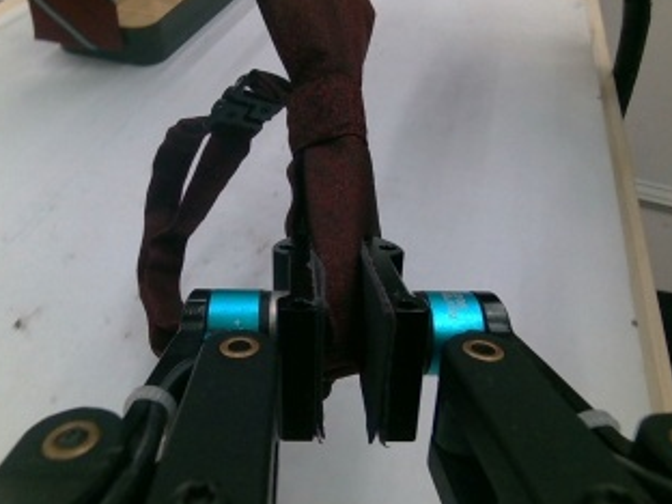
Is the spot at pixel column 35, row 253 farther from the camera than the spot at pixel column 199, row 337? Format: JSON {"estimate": true}
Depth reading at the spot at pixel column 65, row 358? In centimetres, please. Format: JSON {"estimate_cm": 18.6}
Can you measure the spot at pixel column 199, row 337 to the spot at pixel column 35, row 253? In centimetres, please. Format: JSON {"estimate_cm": 19.1}
